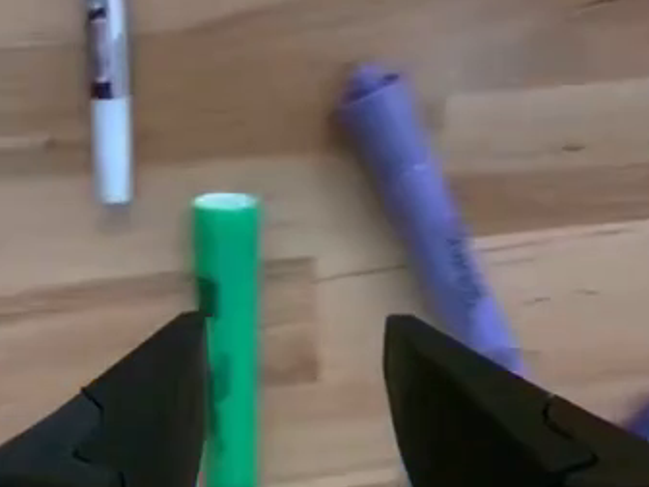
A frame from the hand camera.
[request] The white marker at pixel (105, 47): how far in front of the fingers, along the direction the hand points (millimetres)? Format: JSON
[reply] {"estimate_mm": 67}
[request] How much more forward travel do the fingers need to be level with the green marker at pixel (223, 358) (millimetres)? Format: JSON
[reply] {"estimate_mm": 63}
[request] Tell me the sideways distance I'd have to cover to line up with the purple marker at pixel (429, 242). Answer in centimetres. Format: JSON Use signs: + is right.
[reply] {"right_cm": 4.1}
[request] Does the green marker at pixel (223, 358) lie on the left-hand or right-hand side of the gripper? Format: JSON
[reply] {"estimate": "left"}
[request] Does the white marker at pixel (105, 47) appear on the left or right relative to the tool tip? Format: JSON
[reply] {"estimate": "left"}
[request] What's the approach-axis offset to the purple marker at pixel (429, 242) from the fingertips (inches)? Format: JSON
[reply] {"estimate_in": 2.8}
